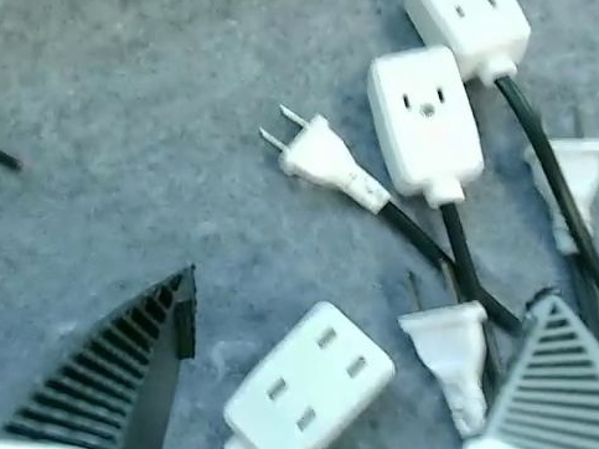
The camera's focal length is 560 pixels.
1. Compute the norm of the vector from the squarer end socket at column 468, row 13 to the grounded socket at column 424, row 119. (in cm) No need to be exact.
5
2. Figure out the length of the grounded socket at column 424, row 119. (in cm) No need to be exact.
6
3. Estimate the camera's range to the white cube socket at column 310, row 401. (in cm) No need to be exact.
16
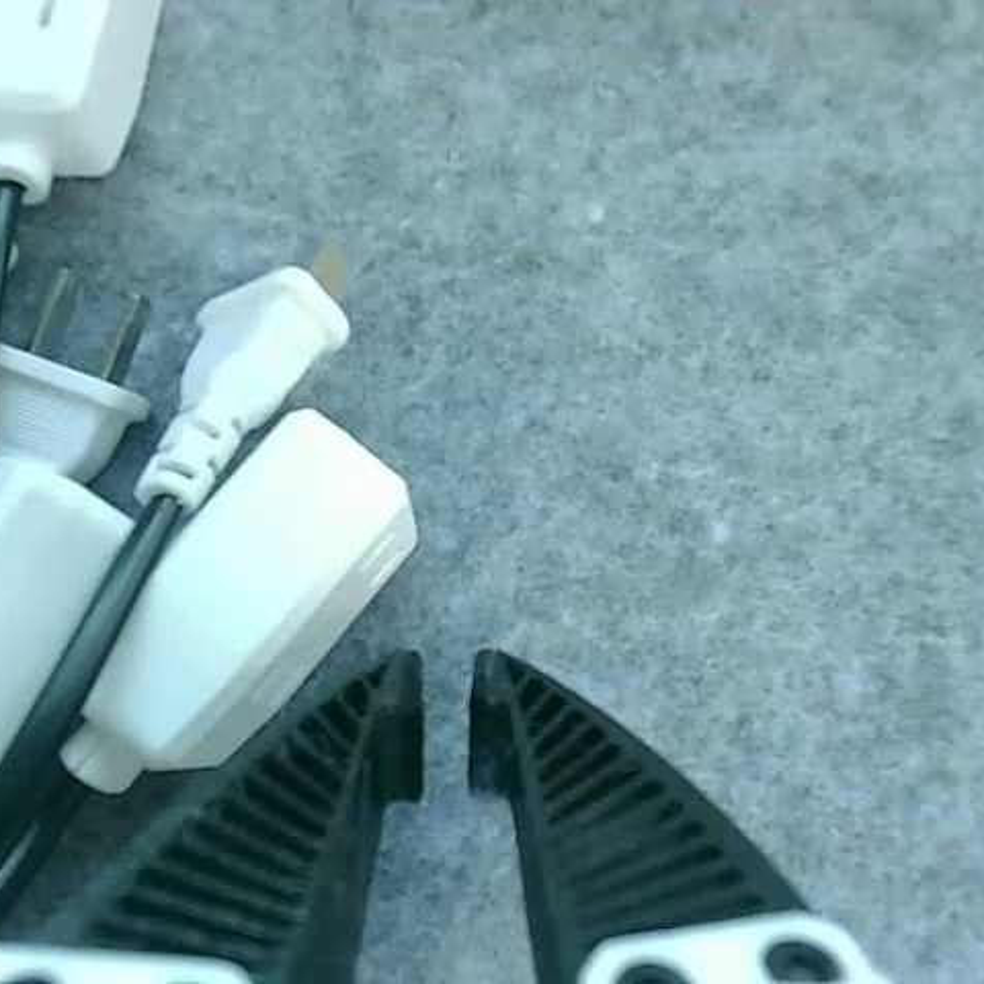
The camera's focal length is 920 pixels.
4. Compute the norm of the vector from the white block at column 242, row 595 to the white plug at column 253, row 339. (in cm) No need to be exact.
4
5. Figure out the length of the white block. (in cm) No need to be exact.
5
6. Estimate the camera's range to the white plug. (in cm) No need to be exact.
13
